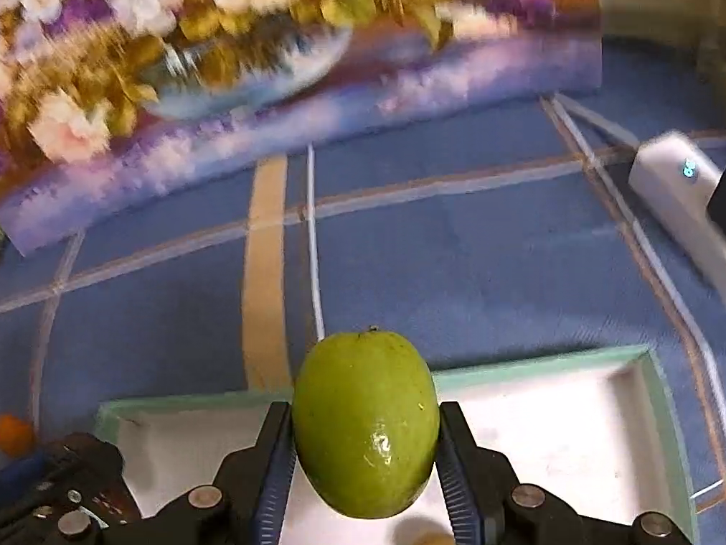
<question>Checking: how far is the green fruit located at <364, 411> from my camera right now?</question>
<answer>Approximately 9.7 cm.</answer>
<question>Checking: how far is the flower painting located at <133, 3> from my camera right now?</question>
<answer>Approximately 23.0 cm.</answer>
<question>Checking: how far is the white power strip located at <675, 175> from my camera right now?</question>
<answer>Approximately 21.3 cm.</answer>
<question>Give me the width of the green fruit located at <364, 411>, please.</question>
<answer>Approximately 3.6 cm.</answer>
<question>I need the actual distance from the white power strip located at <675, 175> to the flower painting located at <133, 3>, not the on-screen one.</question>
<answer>Approximately 38.1 cm.</answer>
